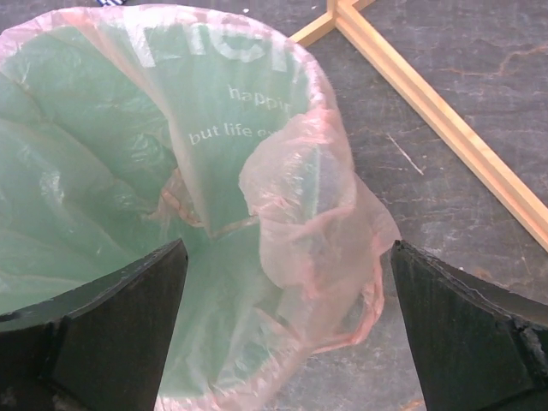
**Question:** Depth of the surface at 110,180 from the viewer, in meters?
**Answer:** 0.316 m

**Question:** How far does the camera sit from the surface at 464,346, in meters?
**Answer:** 0.085 m

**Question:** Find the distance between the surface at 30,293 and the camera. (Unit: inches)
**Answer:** 9.8 in

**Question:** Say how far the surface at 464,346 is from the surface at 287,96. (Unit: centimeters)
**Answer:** 17.8 cm

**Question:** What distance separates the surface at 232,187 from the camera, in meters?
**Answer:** 0.349 m

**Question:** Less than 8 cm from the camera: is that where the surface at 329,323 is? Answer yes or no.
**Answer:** No

